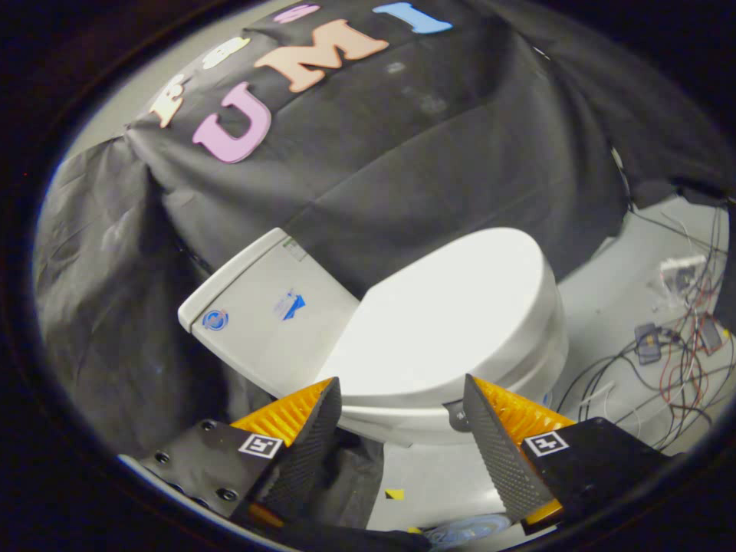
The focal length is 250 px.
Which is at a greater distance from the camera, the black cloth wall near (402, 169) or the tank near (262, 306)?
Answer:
the black cloth wall
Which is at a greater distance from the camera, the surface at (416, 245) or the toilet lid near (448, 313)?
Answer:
the surface at (416, 245)
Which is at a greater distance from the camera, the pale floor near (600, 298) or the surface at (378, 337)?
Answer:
the pale floor near (600, 298)
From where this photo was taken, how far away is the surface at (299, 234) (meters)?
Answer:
0.755 meters
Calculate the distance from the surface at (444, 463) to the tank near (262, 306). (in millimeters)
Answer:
613 millimeters
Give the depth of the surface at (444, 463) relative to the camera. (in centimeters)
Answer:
43.9 centimeters
